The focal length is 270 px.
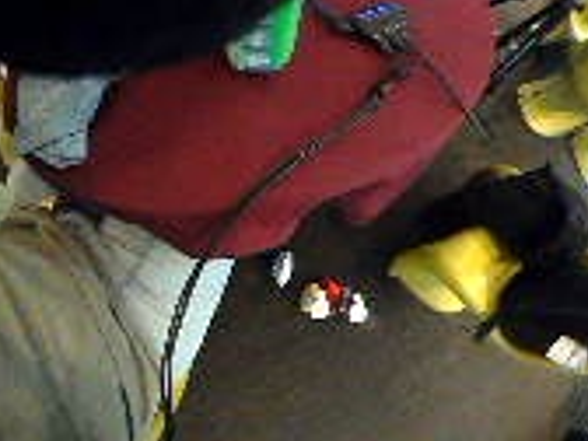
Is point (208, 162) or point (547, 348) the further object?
point (547, 348)

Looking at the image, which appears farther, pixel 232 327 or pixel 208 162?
pixel 232 327

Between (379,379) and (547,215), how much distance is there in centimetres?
95.3

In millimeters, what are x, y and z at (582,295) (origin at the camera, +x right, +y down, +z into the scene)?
(625, 173, 356)

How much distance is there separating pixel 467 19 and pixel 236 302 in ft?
3.685

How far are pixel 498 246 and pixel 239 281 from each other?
3.091 feet

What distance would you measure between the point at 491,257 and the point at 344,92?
64.0 centimetres

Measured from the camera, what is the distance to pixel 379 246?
1.110m

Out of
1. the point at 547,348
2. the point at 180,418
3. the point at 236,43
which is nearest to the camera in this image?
the point at 236,43

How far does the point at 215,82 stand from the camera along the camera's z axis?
267 millimetres

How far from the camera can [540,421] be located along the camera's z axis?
3.055 feet

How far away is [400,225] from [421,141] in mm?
911

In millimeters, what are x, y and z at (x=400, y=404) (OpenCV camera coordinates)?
(427, 845, 1002)

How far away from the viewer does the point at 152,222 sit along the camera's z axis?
0.939ft

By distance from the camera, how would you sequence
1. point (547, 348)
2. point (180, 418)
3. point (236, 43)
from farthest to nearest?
point (180, 418), point (547, 348), point (236, 43)

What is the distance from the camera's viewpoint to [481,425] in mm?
960

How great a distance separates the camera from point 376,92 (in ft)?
0.901

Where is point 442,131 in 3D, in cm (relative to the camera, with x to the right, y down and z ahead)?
(17.2, -11.2, 28.2)

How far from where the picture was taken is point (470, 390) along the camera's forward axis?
99.8 centimetres

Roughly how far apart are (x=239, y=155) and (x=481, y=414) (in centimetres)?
162.6

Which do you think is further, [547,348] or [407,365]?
[407,365]

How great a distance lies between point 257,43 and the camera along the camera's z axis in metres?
0.217

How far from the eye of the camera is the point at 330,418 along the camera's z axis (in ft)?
3.280
